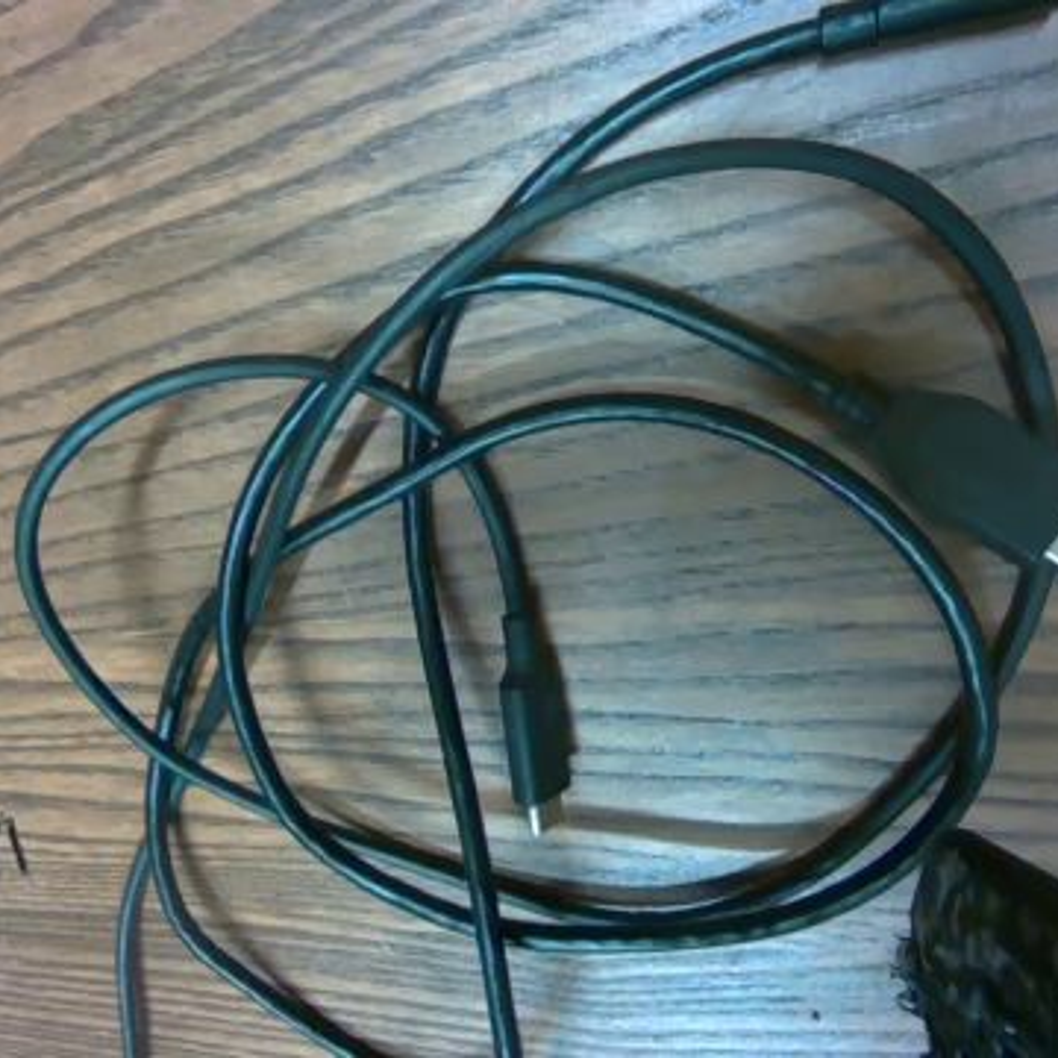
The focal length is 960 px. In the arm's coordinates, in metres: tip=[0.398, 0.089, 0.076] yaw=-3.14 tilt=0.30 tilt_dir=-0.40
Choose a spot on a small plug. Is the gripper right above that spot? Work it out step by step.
Small plug: at (533, 695)
Spot straight below the gripper: (585, 583)
Gap right in the picture ≈ -0.008 m
Gap up in the picture ≈ -0.021 m
Picture right, in the arm's axes = (cos(yaw), sin(yaw)) = (cos(-3.14), sin(-3.14)) = (-1.000, -0.002)
Picture up, in the arm's axes = (-sin(yaw), cos(yaw)) = (0.002, -1.000)
Move = gap right × picture right + gap up × picture up = -0.008 × (-1.000, -0.002) + (-0.021) × (0.002, -1.000) = (0.008, 0.021) m
Goal = tip + move = (0.398, 0.089) + (0.008, 0.021) = (0.406, 0.110) m
Length of the move = √(0.008² + 0.021²) = 0.022 m
Lined up (within 0.02 m)? 0.022 ≥ 0.02, so no
